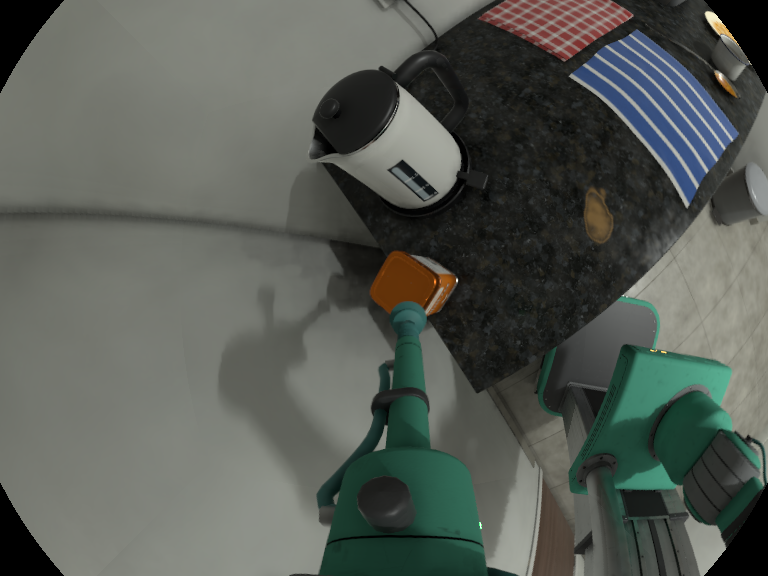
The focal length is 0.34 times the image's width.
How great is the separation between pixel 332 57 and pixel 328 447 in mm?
751

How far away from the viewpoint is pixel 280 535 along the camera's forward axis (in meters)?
0.244

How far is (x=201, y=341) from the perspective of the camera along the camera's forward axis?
0.371m

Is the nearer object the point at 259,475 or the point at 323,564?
the point at 323,564

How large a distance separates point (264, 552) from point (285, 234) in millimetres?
788

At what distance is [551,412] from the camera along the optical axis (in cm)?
84.5

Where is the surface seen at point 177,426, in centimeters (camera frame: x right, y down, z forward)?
(-30.1, 20.2, 25.5)

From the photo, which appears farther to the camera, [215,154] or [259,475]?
[215,154]

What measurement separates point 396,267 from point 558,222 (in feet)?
0.843

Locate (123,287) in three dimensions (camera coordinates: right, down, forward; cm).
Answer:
(-45.2, -0.1, 28.7)

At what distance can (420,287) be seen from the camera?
31.7 centimetres

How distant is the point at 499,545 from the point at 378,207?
42.01 inches

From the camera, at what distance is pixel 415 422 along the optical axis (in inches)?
3.66

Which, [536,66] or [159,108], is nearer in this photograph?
[159,108]

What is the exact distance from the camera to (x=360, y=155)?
9.88 inches

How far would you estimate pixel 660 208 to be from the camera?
22.3 centimetres

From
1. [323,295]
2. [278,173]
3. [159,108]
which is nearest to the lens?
[159,108]

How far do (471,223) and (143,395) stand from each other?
57.5 cm

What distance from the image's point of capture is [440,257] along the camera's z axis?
0.420m

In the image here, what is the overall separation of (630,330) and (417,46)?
1167 millimetres

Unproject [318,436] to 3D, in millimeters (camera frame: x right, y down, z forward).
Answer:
(-125, 284, 429)

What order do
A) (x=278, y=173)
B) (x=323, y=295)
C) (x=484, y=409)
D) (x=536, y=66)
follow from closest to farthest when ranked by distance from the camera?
(x=536, y=66), (x=278, y=173), (x=323, y=295), (x=484, y=409)

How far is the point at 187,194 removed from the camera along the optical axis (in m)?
0.425
